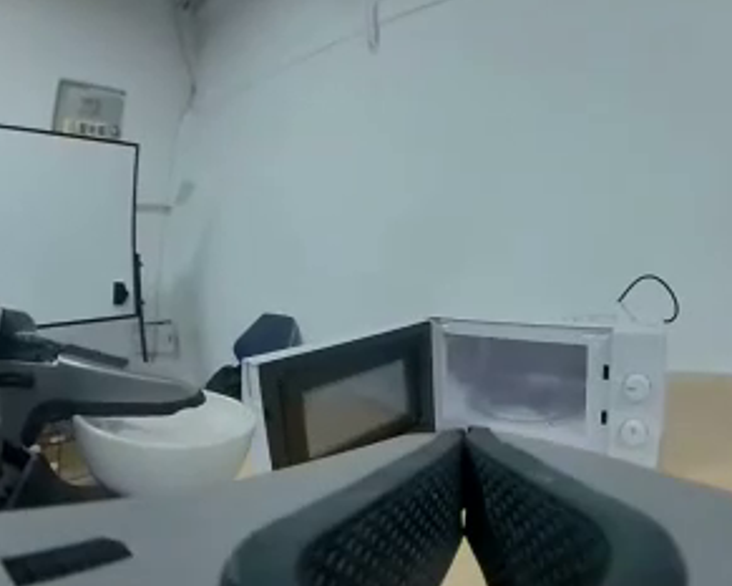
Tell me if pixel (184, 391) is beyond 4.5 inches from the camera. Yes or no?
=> Yes
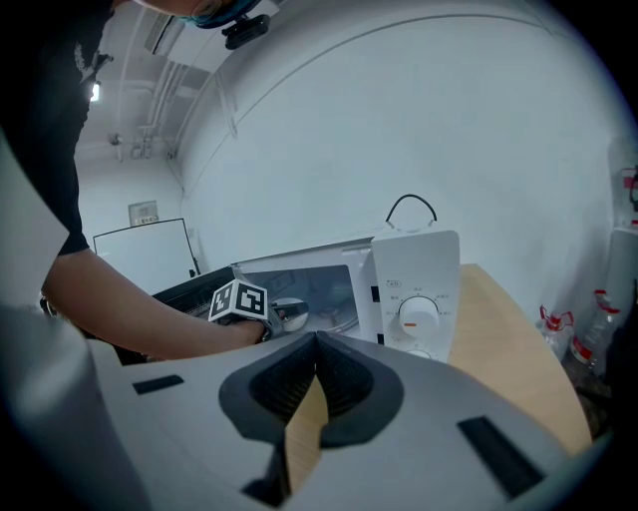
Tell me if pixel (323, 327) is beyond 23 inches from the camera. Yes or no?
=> No
